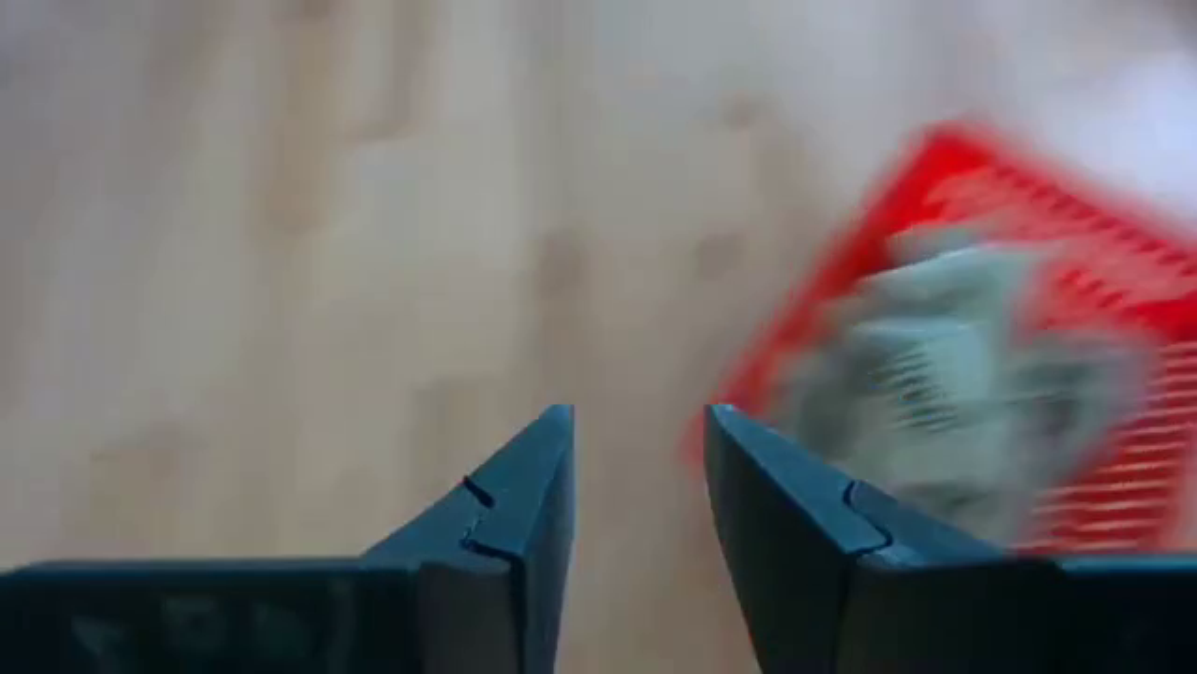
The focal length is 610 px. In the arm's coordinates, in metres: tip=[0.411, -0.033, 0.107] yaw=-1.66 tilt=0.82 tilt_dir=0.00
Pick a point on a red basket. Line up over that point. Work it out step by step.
Red basket: at (1104, 281)
Spot straight below the gripper: (657, 531)
Offset right in the picture ≈ 0.156 m
Offset up in the picture ≈ 0.075 m
Picture right, in the arm's axes = (cos(yaw), sin(yaw)) = (cos(-1.66), sin(-1.66)) = (-0.089, -0.996)
Picture up, in the arm's axes = (-sin(yaw), cos(yaw)) = (0.996, -0.089)
Move = offset right × picture right + offset up × picture up = 0.156 × (-0.089, -0.996) + 0.075 × (0.996, -0.089) = (0.061, -0.162) m
Target = tip + move = (0.411, -0.033) + (0.061, -0.162) = (0.472, -0.195) m
Distance to move = √(0.061² + (-0.162)²) = 0.173 m
Lined up before moving (within 0.02 m)? 0.173 ≥ 0.02, so no
